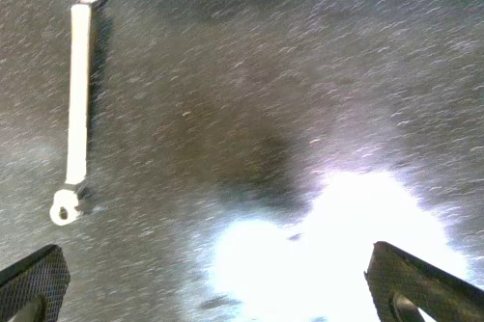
[request] Is the fingertip distance to the slim wrench at (79,110) shorter than 400 mm?
[reply] yes
